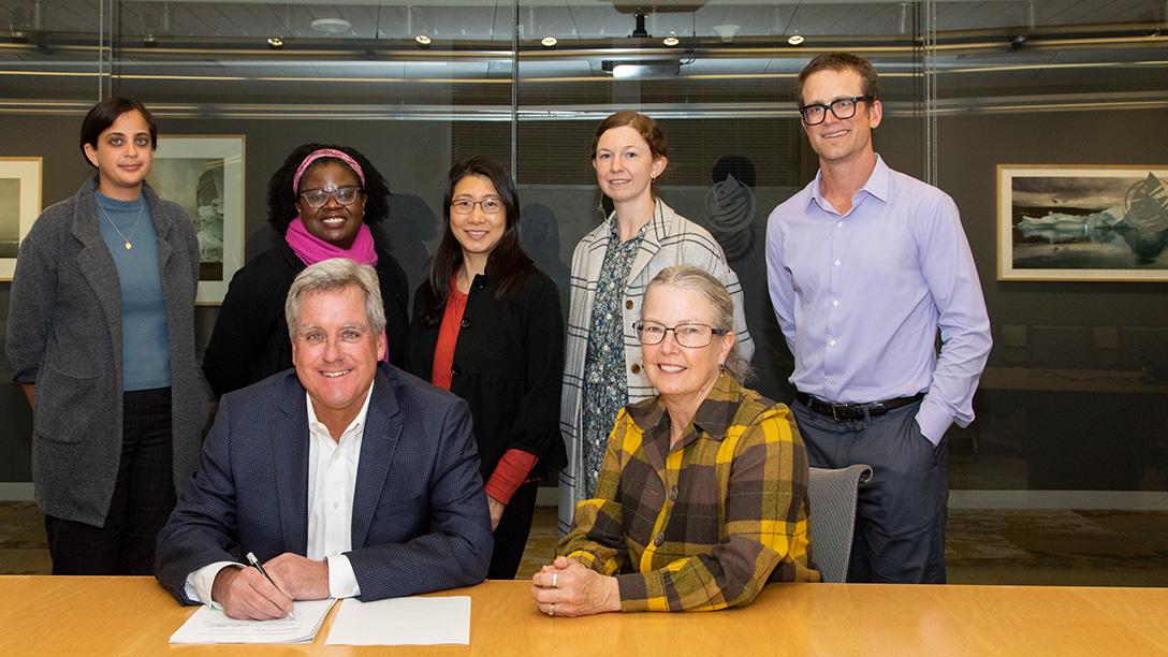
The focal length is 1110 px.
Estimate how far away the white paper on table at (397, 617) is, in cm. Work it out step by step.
Edge pixels: (332, 620), (470, 620)
Actual span ≈ 24.5 cm
Span in pixels = 470 − 332 = 138 px
Depth = focal length × actual span ÷ span in pixels = 1110 × 24.5 ÷ 138 = 197.1 cm
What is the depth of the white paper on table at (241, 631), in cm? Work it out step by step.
Edge pixels: (176, 629), (324, 621)
Actual span ≈ 25.5 cm
Span in pixels = √((324 − 176)² + (629 − 621)²) = 148 px
Depth = focal length × actual span ÷ span in pixels = 1110 × 25.5 ÷ 148 = 191.2 cm
